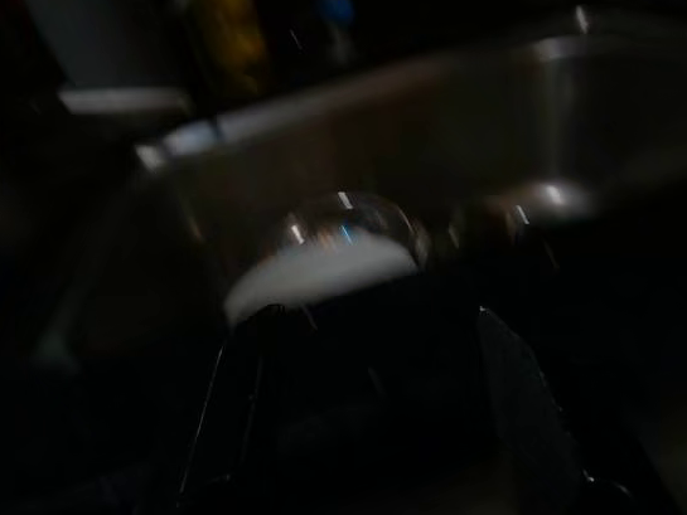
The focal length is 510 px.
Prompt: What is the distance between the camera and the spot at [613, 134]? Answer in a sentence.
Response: It's 491 mm away.

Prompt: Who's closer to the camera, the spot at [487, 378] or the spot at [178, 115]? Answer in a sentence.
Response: It looks like the spot at [487, 378] is nearer.

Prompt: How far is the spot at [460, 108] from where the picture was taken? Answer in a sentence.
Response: The spot at [460, 108] sits about 547 mm away.

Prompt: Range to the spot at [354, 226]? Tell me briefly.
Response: Roughly 553 mm from the viewpoint.

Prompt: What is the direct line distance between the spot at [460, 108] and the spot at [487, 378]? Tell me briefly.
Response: Estimated: 490 mm.

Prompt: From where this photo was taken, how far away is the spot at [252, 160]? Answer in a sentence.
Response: That's 557 mm.

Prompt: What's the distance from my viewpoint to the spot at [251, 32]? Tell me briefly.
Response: About 563 mm from the camera.

